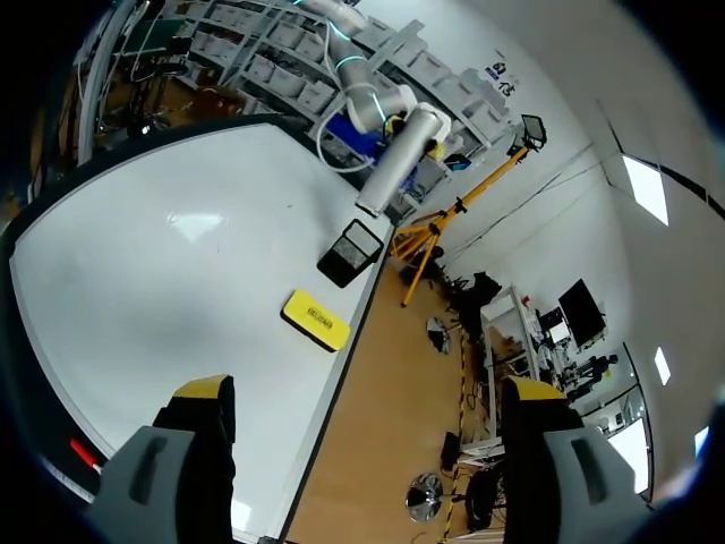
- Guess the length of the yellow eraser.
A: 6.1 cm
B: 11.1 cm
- B
